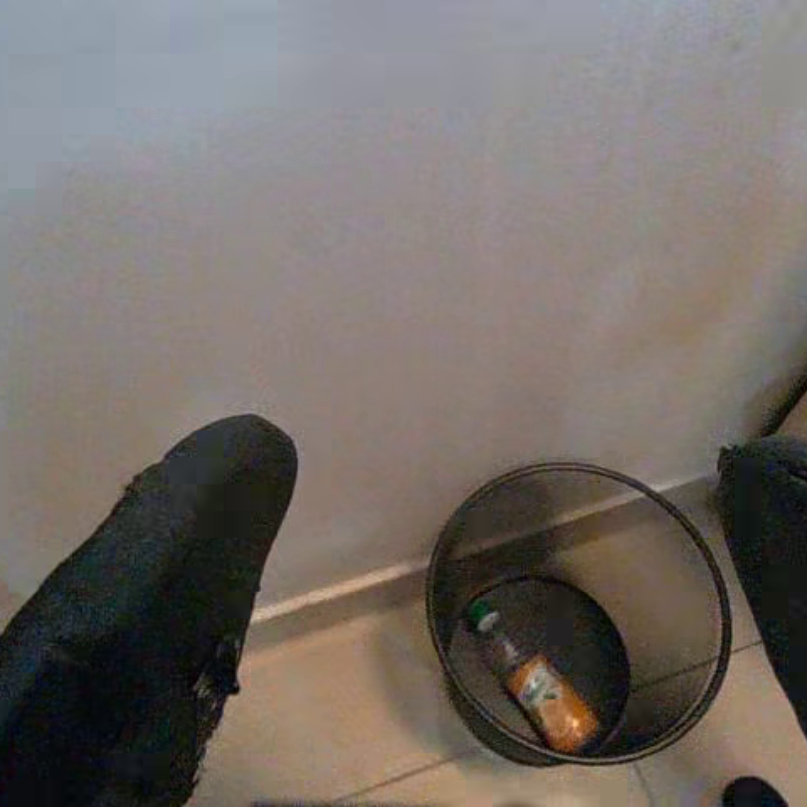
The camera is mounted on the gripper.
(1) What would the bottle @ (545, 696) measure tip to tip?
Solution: Around 17.7 centimetres long.
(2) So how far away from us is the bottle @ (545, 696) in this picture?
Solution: Around 69.1 centimetres.
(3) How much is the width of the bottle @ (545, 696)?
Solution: Approximately 5.2 centimetres.
